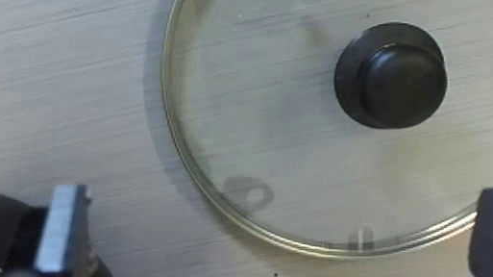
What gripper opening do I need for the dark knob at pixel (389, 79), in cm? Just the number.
6.0
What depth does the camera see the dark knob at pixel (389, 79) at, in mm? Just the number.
388
